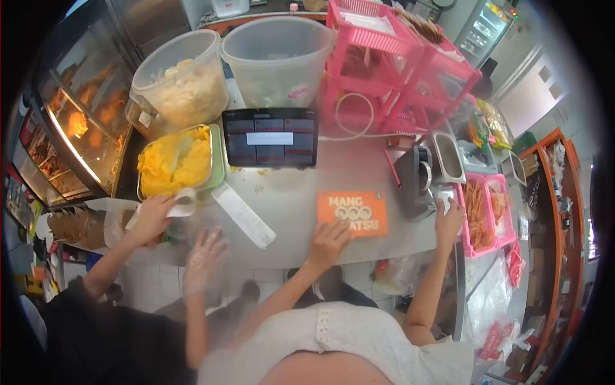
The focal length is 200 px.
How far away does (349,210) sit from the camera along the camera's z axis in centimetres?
46.4

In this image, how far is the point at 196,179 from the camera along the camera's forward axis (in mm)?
466

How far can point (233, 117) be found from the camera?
1.485 ft

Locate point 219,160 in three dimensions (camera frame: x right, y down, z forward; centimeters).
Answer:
(-24.6, -11.0, 52.7)

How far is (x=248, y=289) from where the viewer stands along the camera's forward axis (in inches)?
43.86

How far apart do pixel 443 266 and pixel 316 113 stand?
467 mm

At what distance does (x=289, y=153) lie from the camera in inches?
20.48

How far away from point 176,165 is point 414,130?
77.0 cm

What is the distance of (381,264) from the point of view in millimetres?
755

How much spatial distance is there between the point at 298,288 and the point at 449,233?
1.140 ft

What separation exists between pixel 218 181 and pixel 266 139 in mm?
174

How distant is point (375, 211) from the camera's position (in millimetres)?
460

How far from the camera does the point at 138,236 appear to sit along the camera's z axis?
0.323 meters

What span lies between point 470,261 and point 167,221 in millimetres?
926

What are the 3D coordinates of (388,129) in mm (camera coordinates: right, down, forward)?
(266, -219, 553)

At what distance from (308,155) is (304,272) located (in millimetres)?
300

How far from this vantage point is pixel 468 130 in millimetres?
528

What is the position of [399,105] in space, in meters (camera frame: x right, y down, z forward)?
(0.266, -0.261, 0.459)
